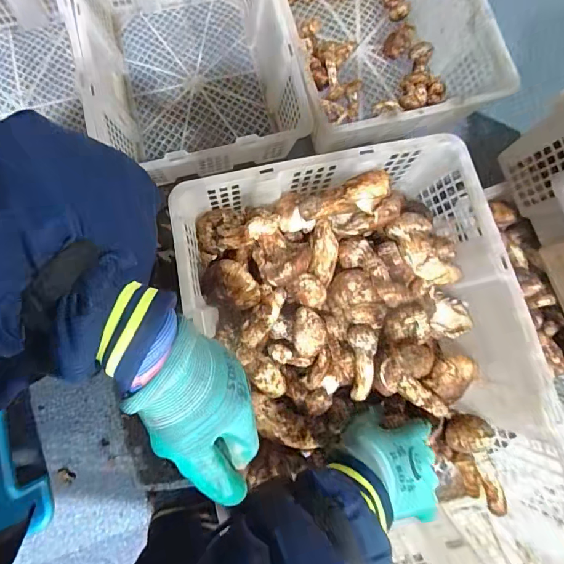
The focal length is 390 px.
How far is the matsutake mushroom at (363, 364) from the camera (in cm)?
47.6
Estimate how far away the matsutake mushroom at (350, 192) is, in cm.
47.3
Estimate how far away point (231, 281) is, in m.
0.442
